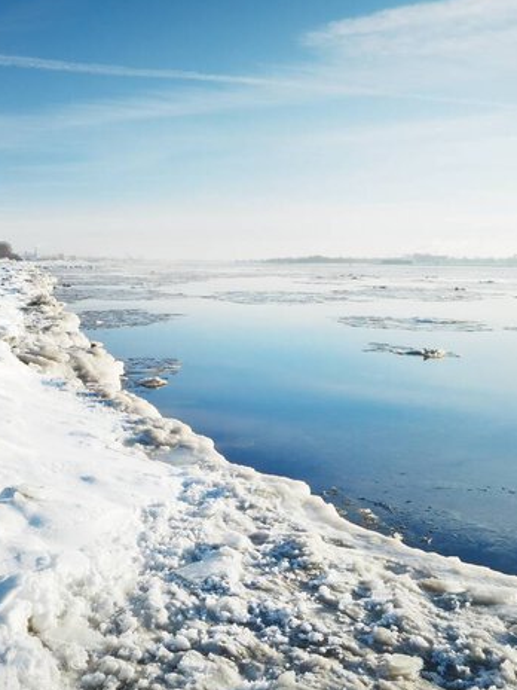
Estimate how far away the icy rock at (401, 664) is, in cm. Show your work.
Edges: (379, 665), (422, 667)
Actual size ≈ 29.0 cm
Apparent size = √((422 - 379)² + (667 - 665)²) = 43 px
Focal length ≈ 610 px
Depth = focal length · actual size / apparent size = 610 · 29.0 / 43 = 411.4 cm
